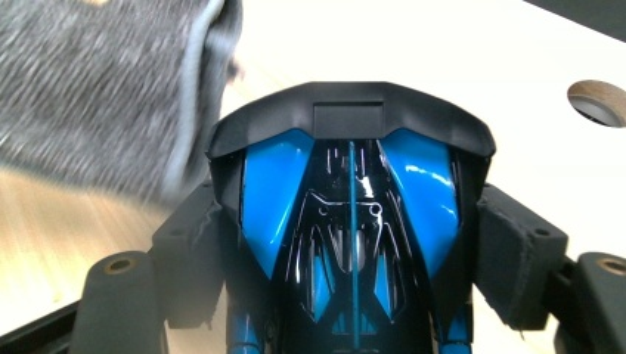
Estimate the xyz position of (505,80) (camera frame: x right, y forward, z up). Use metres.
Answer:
(0.157, 0.259, 0.078)

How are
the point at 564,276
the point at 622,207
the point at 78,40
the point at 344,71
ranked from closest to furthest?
1. the point at 564,276
2. the point at 78,40
3. the point at 622,207
4. the point at 344,71

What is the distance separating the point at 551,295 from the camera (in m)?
0.062

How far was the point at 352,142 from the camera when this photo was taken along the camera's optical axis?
3.00 inches

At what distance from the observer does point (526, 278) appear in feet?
0.202

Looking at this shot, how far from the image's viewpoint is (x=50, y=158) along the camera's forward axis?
0.393 feet

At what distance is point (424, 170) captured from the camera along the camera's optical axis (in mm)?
74

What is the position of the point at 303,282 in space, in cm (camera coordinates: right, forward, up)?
(-0.2, 7.7, -2.5)

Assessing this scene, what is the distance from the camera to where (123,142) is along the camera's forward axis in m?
0.125

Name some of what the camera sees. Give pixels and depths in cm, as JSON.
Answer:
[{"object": "cloth", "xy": [95, 89], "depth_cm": 12.1}, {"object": "car", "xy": [352, 214], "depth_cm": 7.6}]

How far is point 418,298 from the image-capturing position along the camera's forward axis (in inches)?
2.94

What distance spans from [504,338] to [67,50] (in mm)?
234

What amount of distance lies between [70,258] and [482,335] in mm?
239

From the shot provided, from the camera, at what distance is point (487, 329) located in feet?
0.545

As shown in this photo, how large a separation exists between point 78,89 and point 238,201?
0.299 feet

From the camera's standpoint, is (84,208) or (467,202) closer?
(467,202)

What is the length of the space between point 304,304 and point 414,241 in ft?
0.098

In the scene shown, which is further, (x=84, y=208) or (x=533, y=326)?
(x=84, y=208)
